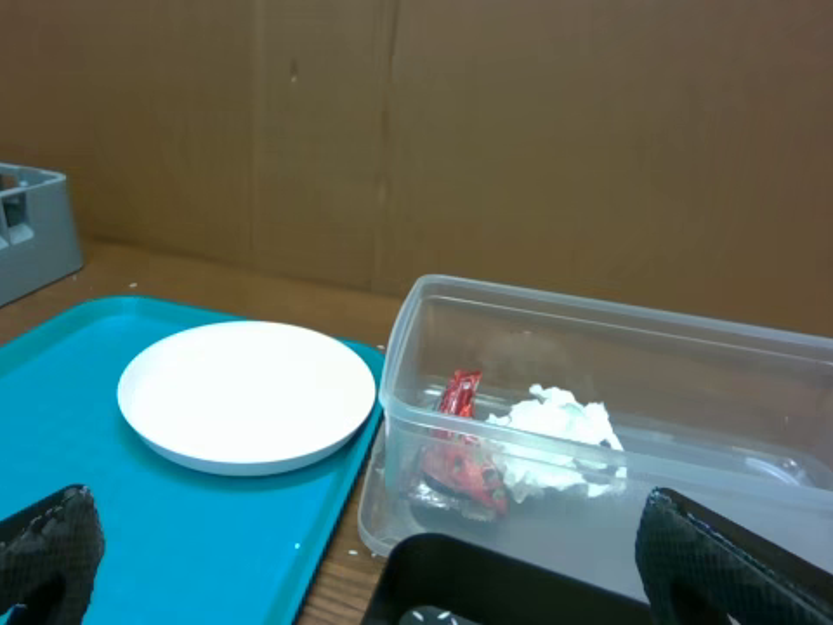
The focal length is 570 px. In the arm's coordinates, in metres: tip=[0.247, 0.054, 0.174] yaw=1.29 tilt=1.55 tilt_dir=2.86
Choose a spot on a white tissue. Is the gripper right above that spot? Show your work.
White tissue: at (550, 415)
Spot straight below the gripper: below the image
Error right in the image ≈ 0.138 m
Error up in the image ≈ 0.243 m
Image right, in the arm's axes = (cos(yaw), sin(yaw)) = (cos(1.29), sin(1.29)) = (0.277, 0.961)
Image up, in the arm's axes = (-sin(yaw), cos(yaw)) = (-0.961, 0.277)
Move = error right × image right + error up × image up = 0.138 × (0.277, 0.961) + 0.243 × (-0.961, 0.277) = (-0.195, 0.200) m
New position = tip + move = (0.247, 0.054) + (-0.195, 0.200) = (0.052, 0.254) m
Length of the move = √((-0.195)² + 0.200²) = 0.279 m
Lined up (within 0.02 m)? 0.279 ≥ 0.02, so no
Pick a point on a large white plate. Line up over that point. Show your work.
Large white plate: at (245, 396)
Spot straight below the gripper: below the image
Error right in the image ≈ -0.076 m
Error up in the image ≈ 0.287 m
Image right, in the arm's axes = (cos(yaw), sin(yaw)) = (cos(1.29), sin(1.29)) = (0.277, 0.961)
Image up, in the arm's axes = (-sin(yaw), cos(yaw)) = (-0.961, 0.277)
Move = error right × image right + error up × image up = -0.076 × (0.277, 0.961) + 0.287 × (-0.961, 0.277) = (-0.297, 0.006) m
New position = tip + move = (0.247, 0.054) + (-0.297, 0.006) = (-0.050, 0.060) m
Length of the move = √((-0.297)² + 0.006²) = 0.297 m
Lined up before the move (within 0.02 m)? 0.297 ≥ 0.02, so no
